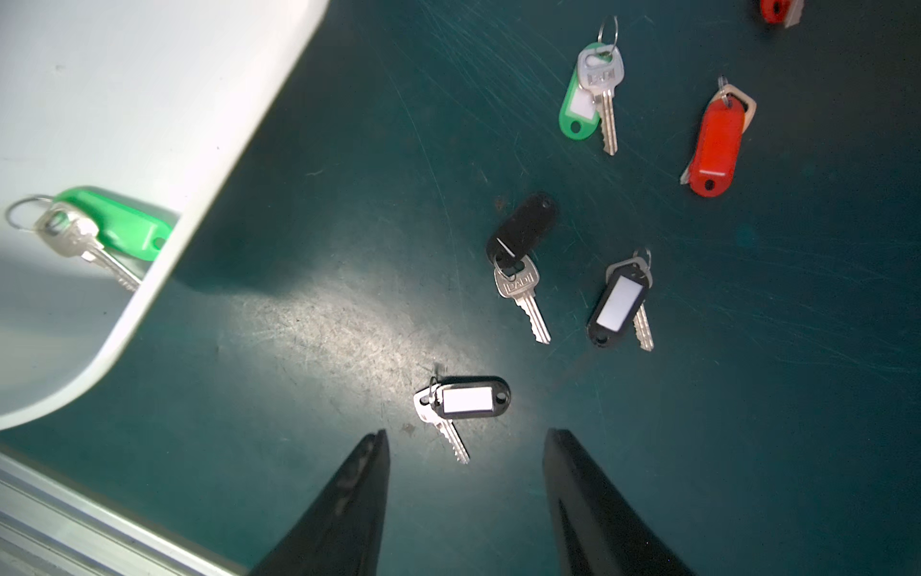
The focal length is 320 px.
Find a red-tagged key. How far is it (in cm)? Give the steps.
Location: (717, 144)
Endpoints: (699, 132), (739, 146)
Apparent span = sqrt((739 - 699)**2 + (146 - 132)**2) = 42 px
Physical span ~ 2.3 cm
Depth = focal length * physical span / apparent span = 320 * 2.3 / 42 = 17.5 cm
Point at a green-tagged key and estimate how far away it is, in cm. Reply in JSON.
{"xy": [585, 98], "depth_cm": 18.1}
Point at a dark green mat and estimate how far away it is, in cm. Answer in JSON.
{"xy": [300, 324], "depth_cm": 20.2}
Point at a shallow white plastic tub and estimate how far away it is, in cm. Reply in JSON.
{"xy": [125, 75], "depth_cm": 17.1}
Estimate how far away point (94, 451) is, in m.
0.219
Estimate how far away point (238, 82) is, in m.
0.174
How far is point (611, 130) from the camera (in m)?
0.182
